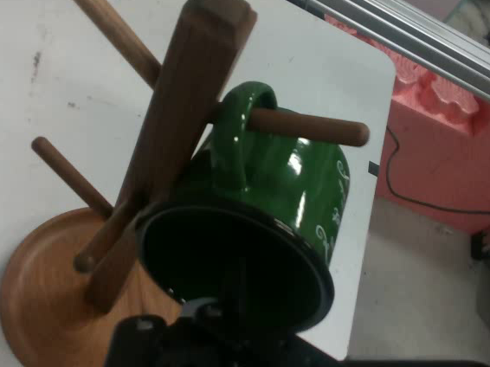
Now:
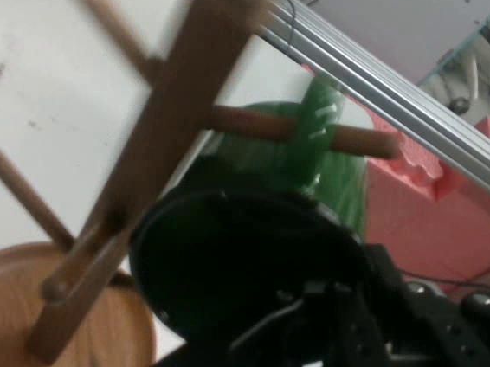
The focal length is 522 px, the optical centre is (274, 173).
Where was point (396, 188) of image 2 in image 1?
[432, 127]
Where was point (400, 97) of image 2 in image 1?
[426, 36]
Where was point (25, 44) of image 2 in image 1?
[55, 30]
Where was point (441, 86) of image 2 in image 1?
[477, 16]
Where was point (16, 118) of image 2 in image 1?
[56, 100]
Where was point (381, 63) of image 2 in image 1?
[404, 3]
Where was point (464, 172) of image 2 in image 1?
out of view
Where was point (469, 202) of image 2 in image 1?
out of view
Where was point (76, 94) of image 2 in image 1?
[107, 72]
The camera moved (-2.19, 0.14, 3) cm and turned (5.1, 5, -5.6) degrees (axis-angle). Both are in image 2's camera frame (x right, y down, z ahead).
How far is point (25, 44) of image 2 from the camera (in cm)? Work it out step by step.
In image 1: (55, 30)
Lens distortion: small
Corrected for the turn = (55, 30) rotated by (-5.1, -5, 5.6) degrees = (18, 51)
Shift in x = 18 - 25 = -7 px, too small to triangulate
Depth ≈ 50.1 cm
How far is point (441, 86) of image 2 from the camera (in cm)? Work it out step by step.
In image 1: (477, 16)
Lens distortion: small
Corrected for the turn = (477, 16) rotated by (-5.1, -5, 5.6) degrees = (434, 86)
Shift in x = 434 - 441 = -7 px, too small to triangulate
Depth ≈ 211.5 cm
